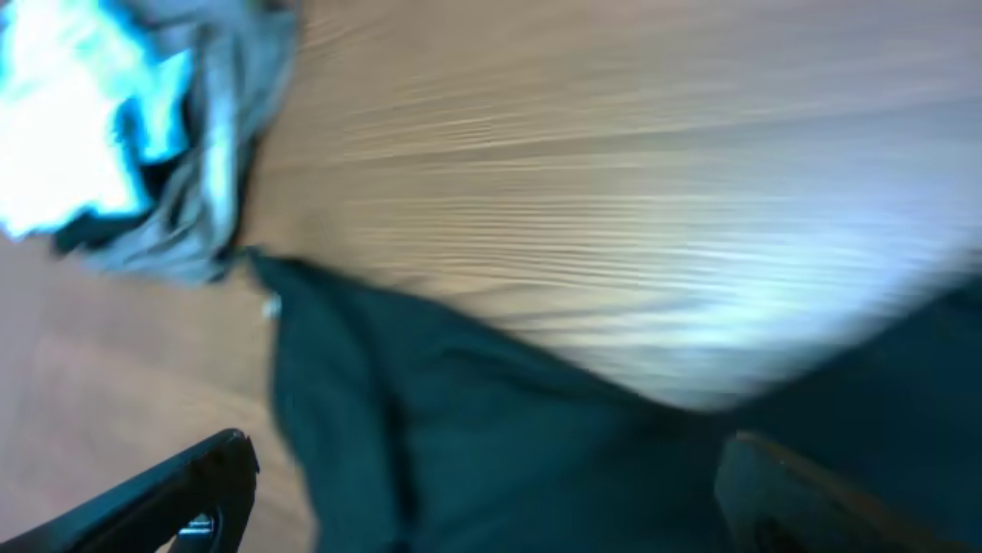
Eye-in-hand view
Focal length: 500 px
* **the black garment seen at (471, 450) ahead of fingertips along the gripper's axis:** 158 mm.
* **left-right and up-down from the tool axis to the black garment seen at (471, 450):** 10 mm left and 151 mm down.
